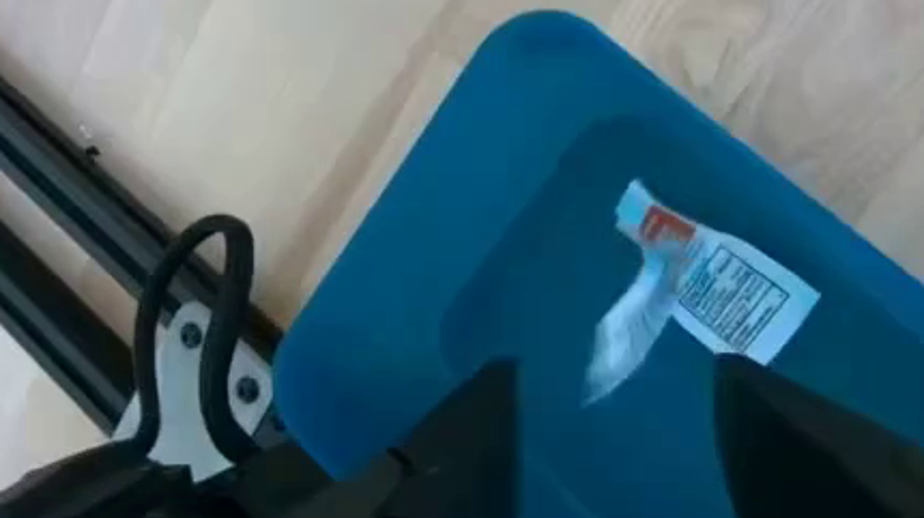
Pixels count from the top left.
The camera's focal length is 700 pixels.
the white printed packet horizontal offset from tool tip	Right by 38 mm
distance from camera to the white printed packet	205 mm
